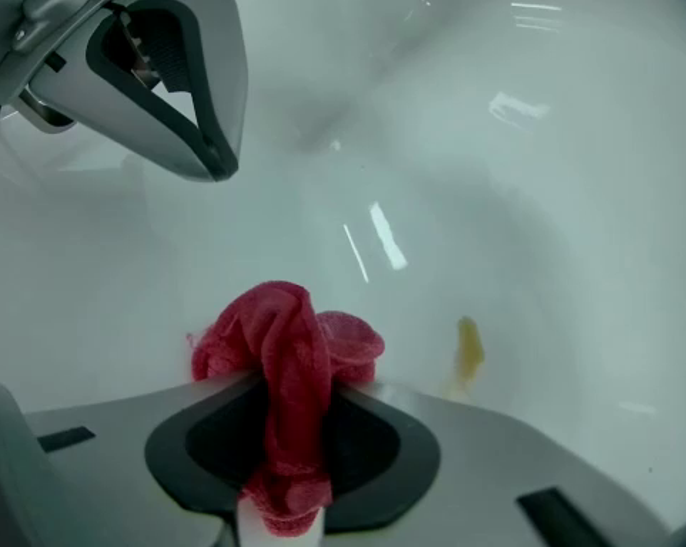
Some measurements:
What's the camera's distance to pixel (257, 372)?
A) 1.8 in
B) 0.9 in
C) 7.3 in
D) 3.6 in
D
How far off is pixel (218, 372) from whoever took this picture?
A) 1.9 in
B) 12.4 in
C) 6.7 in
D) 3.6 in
D
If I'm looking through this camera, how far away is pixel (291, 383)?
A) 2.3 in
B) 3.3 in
B
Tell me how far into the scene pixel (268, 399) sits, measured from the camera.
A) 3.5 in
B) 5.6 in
A
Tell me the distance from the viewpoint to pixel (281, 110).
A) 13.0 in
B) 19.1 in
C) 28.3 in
A
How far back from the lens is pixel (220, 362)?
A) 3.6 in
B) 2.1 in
A
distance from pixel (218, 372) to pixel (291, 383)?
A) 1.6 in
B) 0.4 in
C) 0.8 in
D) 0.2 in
A
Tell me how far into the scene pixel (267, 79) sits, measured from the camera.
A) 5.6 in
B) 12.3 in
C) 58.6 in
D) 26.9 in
B
